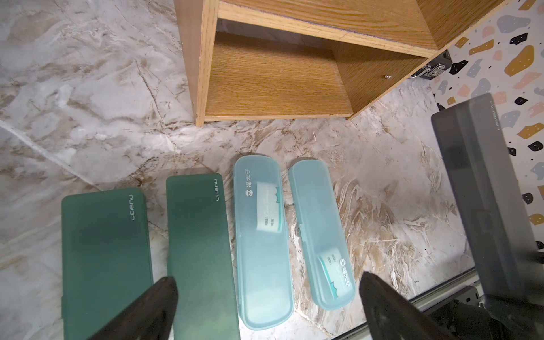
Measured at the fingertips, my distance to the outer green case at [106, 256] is 18.9 centimetres.
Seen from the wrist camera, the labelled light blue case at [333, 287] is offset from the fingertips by 9.6 centimetres right.
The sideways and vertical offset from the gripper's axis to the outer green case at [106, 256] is 16.2 centimetres left and 6.4 centimetres down.
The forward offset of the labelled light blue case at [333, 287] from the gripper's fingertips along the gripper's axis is 12.2 centimetres.
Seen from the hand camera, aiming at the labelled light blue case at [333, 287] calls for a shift down.
